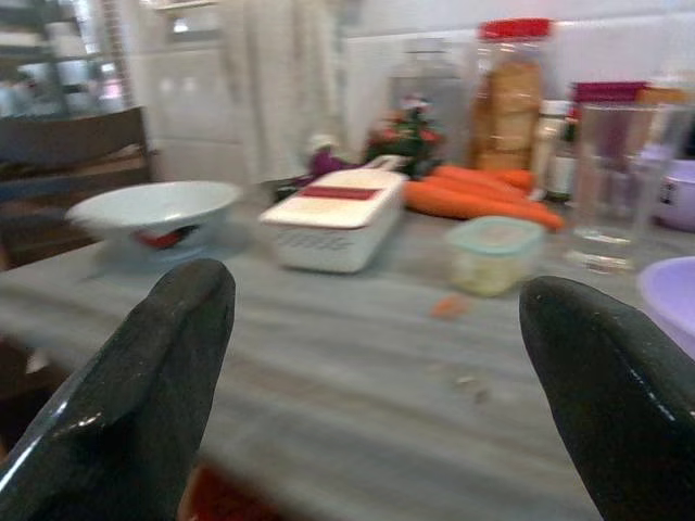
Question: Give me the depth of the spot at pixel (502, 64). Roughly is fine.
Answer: approx. 63 cm

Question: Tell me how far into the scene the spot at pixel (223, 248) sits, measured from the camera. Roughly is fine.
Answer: approx. 49 cm

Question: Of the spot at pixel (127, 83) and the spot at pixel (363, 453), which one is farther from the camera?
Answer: the spot at pixel (127, 83)

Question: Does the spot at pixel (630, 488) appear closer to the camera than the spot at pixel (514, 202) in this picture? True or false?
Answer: true

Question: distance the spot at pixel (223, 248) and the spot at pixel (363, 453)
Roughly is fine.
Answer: approx. 33 cm

